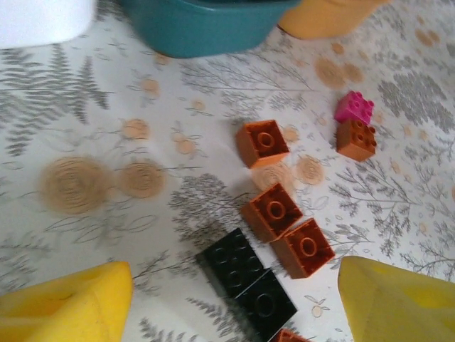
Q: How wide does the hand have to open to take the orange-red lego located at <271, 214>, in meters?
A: 0.036 meters
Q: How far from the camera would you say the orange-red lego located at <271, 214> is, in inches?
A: 7.6 inches
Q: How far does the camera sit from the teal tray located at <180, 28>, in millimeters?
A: 206 millimeters
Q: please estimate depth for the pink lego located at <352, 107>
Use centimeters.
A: 28.0 centimeters
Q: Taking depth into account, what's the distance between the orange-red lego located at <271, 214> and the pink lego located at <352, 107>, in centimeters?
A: 16.1 centimeters
